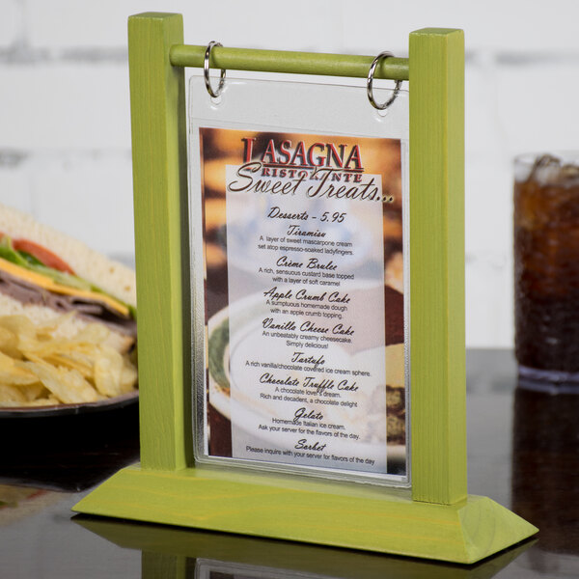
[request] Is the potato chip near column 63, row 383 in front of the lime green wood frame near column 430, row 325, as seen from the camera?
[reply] No
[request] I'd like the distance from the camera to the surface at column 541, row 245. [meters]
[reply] It's about 1.173 m away.
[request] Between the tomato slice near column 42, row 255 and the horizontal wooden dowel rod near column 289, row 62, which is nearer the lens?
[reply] The horizontal wooden dowel rod is closest.
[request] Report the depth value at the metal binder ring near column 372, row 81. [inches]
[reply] Depth: 29.9 in.
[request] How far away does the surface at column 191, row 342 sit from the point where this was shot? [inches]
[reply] Looks like 33.2 in.
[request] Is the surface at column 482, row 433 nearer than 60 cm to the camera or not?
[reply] No
